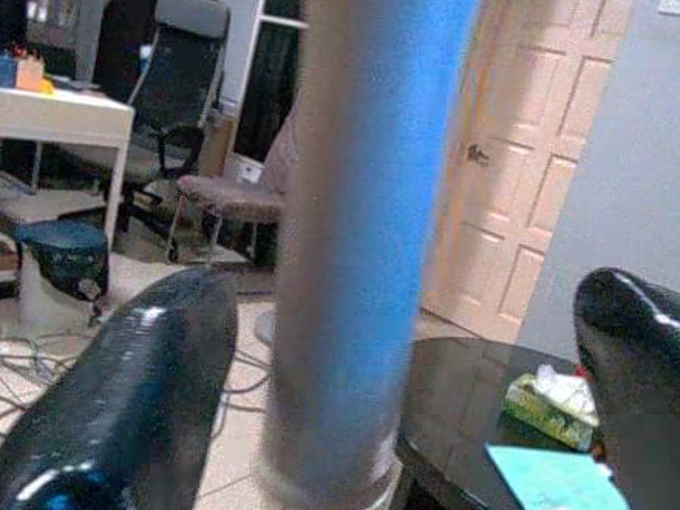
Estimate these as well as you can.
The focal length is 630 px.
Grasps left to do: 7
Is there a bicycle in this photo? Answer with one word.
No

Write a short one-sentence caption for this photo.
A shiny metal pole stands between two black gripper fingers in a cluttered room.

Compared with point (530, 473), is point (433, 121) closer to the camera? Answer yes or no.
Yes

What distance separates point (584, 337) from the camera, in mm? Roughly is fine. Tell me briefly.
Roughly 98 millimeters.

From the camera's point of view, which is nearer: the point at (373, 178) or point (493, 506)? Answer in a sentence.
It's the point at (373, 178).

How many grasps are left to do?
7 grasps

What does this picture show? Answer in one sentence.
It shows a gripper's view of a room with a shiny pole up close, a dark table holding a tissue box, a panelled door, chairs, a white desk and cables on the floor.

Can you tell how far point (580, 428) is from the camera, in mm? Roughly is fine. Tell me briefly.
Estimated at 1079 millimeters.

